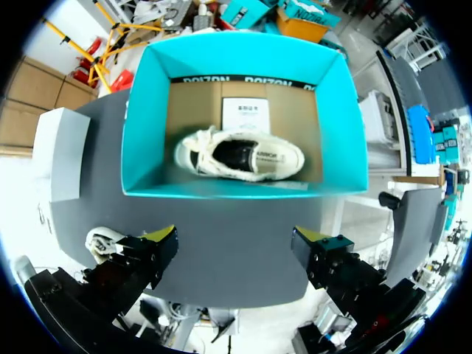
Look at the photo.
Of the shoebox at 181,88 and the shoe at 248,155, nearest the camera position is the shoe.
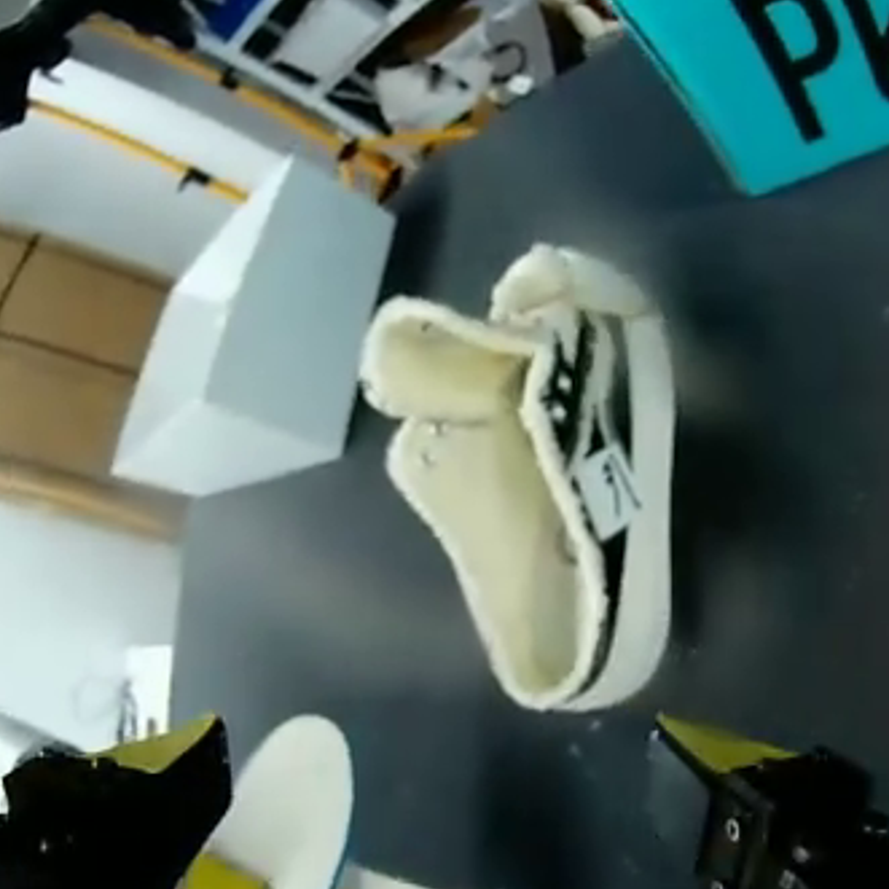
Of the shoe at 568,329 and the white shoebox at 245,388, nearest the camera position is the shoe.
